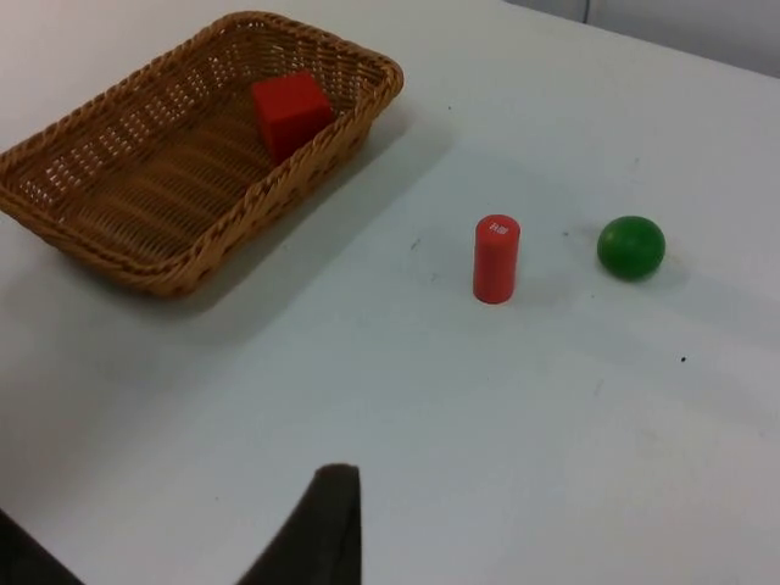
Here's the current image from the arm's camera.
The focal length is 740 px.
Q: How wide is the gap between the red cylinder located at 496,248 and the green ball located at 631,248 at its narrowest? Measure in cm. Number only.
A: 6.2
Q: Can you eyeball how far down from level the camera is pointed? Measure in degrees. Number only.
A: 47
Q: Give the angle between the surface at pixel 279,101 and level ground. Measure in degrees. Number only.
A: 1
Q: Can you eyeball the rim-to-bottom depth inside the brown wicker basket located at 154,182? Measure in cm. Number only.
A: 5.3
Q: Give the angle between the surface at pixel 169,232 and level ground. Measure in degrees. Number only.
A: 0
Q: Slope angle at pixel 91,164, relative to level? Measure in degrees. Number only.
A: 72
